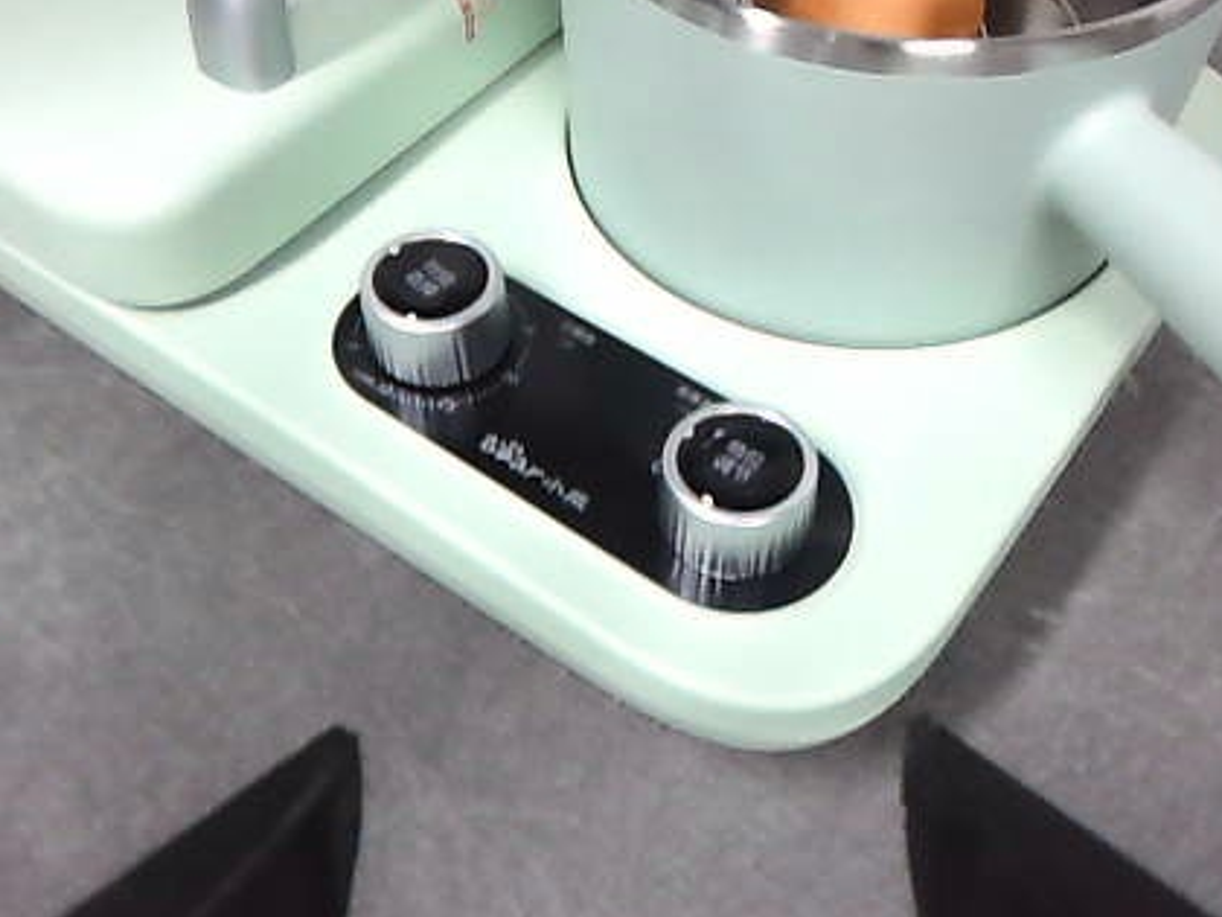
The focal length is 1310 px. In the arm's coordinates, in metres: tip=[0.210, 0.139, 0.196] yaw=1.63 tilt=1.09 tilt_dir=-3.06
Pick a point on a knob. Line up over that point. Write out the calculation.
Knob: at (437, 318)
Going straight down, the gripper lands: below the image
Error right in the image ≈ -0.048 m
Error up in the image ≈ 0.158 m
Image right, in the arm's axes = (cos(yaw), sin(yaw)) = (cos(1.63), sin(1.63)) = (-0.059, 0.998)
Image up, in the arm's axes = (-sin(yaw), cos(yaw)) = (-0.998, -0.059)
Move = error right * image right + error up * image up = -0.048 * (-0.059, 0.998) + 0.158 * (-0.998, -0.059) = (-0.155, -0.057) m
Target = tip + move = (0.210, 0.139) + (-0.155, -0.057) = (0.055, 0.082) m
Distance to move = sqrt((-0.155)^2 + (-0.057)^2) = 0.165 m
Lined up already (within 0.02 m)? 0.165 >= 0.02, so no
